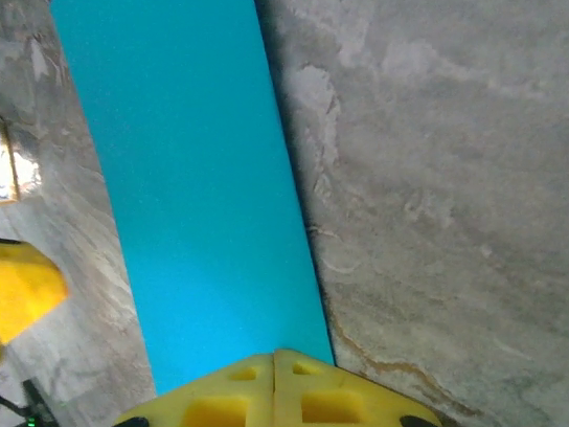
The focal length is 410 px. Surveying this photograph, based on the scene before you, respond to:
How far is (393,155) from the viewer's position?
0.062 metres

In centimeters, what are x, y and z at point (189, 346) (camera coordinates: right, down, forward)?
(-3.0, 4.3, 12.9)

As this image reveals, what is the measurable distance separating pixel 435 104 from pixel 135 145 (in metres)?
0.096

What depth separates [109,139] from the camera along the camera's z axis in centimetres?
13.8

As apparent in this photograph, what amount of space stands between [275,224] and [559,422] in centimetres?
5.5

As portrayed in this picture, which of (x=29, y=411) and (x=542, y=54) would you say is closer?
(x=542, y=54)

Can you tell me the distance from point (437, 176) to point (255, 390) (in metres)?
0.047

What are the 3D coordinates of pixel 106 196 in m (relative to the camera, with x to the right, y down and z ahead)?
(-0.069, -0.007, 0.154)

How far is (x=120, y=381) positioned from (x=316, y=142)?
18.1 centimetres

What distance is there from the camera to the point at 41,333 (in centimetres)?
34.6

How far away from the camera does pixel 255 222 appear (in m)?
0.089

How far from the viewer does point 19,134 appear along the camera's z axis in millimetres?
238

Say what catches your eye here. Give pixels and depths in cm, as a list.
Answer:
- blue sheet [184, 175]: 10.7 cm

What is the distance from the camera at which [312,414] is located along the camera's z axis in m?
0.072

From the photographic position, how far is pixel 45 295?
167mm

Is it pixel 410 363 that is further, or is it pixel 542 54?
pixel 410 363

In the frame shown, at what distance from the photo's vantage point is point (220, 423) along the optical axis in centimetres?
7.2

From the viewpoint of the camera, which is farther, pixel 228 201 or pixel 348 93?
pixel 228 201
